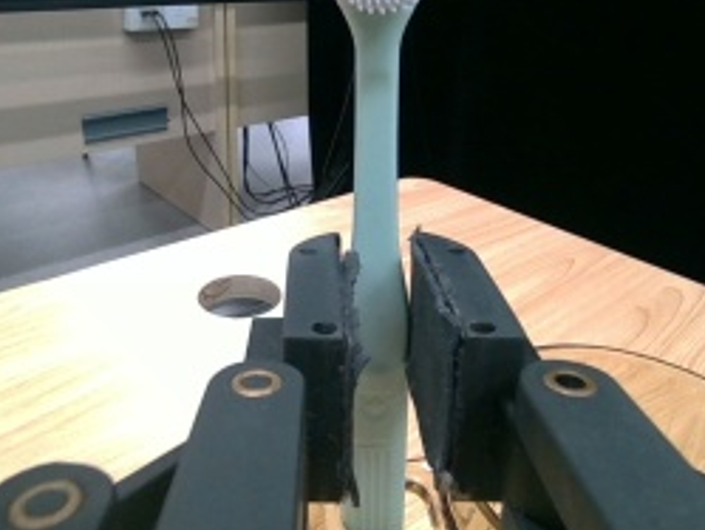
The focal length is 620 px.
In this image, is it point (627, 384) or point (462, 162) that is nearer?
point (627, 384)

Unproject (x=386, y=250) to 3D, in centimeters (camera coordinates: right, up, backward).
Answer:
(0.6, 0.2, -10.4)

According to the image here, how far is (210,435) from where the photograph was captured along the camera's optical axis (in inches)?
2.45

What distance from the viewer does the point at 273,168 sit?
2.10 meters

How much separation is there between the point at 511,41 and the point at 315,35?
449mm

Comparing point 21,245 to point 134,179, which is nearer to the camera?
point 21,245

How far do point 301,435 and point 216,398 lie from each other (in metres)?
0.01

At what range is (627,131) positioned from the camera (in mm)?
1034

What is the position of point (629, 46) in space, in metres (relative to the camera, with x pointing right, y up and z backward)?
(0.441, 0.349, -0.998)

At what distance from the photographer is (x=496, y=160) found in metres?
1.29

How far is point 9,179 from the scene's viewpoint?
2.21 metres

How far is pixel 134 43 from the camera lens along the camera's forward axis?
57.26 inches

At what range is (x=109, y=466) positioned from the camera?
246 millimetres

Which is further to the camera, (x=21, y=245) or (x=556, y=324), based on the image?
(x=21, y=245)

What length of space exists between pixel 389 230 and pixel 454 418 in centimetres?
3.5

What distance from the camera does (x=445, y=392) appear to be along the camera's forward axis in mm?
82

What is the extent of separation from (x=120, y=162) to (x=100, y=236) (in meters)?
0.67
